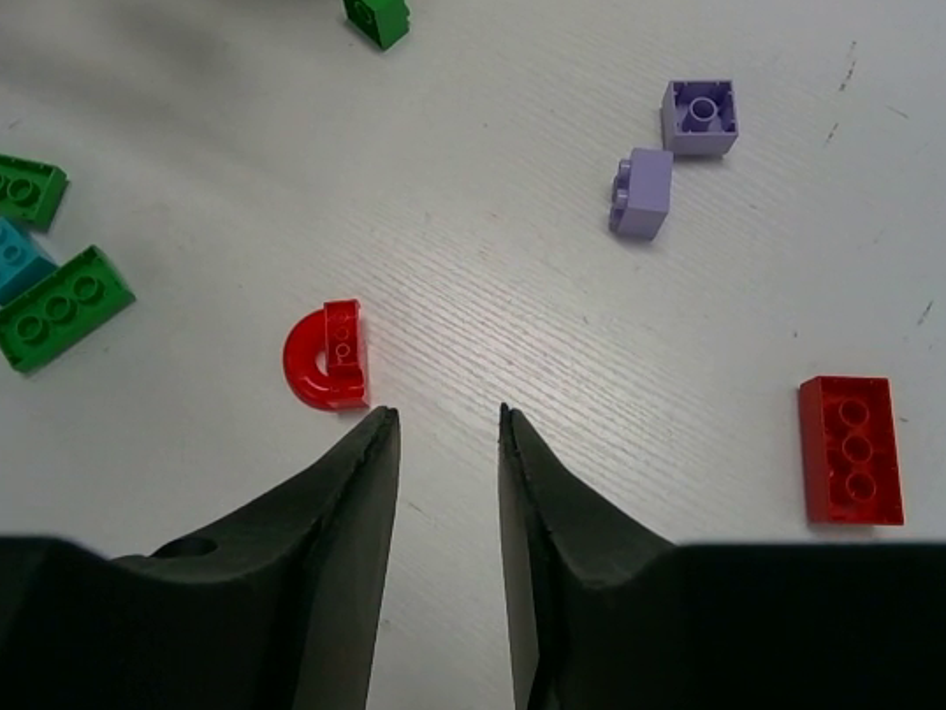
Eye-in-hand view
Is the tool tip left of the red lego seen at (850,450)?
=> yes
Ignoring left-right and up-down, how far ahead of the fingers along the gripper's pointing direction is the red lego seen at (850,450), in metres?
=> Still 0.076 metres.
